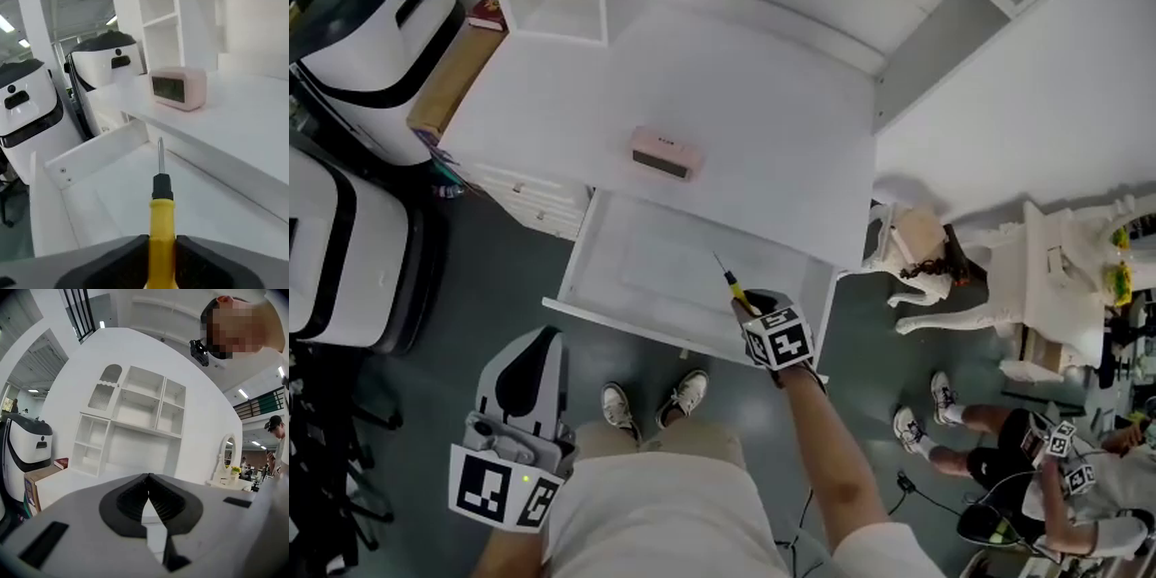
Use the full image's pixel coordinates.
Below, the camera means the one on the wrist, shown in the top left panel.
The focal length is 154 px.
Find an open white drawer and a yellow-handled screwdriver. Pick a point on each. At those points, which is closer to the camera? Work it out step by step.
Open white drawer: pixel (80, 179), depth: about 36.4 cm
Yellow-handled screwdriver: pixel (161, 254), depth: about 10.0 cm
Depths: 10.0 < 36.4
Answer: yellow-handled screwdriver
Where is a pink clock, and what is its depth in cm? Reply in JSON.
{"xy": [179, 87], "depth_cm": 27.3}
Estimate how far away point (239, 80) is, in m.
0.488
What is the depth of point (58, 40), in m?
4.241
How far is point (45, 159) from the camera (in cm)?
98.6
